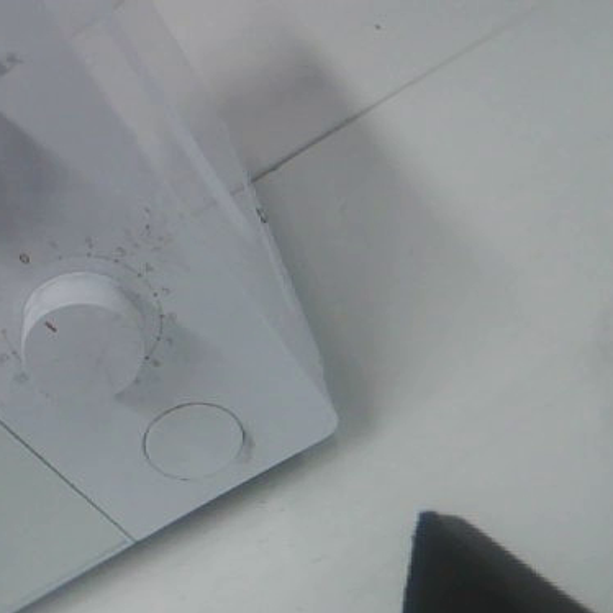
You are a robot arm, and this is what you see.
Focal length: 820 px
fingertip distance (the round button) - 16.5cm
